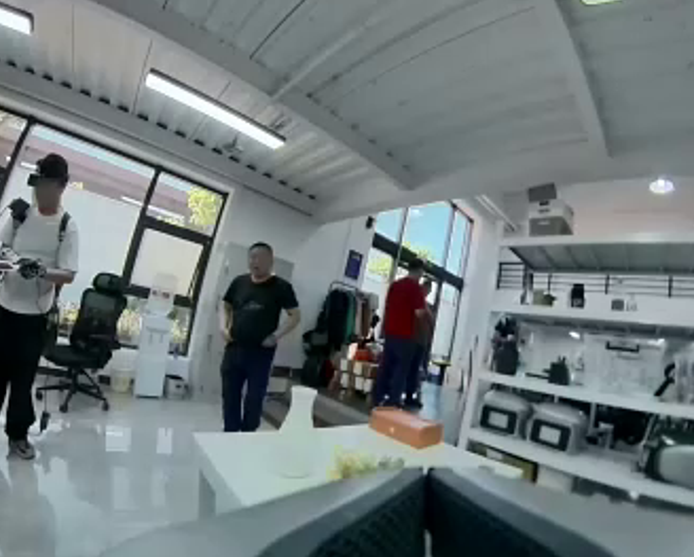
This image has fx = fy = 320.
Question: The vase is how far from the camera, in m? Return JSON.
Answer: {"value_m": 0.69}

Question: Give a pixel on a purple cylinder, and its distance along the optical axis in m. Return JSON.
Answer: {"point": null, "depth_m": null}

